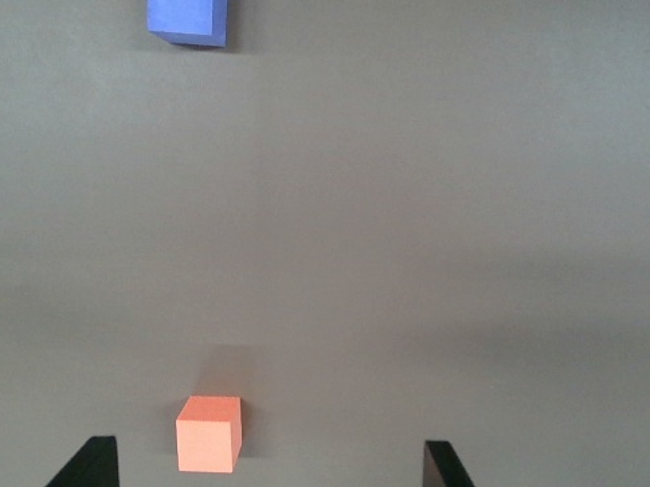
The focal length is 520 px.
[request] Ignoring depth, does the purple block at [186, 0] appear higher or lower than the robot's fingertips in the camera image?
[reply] Higher.
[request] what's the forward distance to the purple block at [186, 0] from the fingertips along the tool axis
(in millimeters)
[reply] 328 mm.
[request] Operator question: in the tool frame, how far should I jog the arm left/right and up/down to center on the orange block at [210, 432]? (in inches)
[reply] Left by 3.7 in and down by 6.8 in.
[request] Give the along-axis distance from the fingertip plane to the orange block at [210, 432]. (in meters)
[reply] 0.383 m.
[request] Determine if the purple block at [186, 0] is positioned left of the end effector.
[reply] Yes.
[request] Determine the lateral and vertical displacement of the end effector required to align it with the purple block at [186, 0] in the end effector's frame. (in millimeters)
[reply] Left by 96 mm and up by 255 mm.
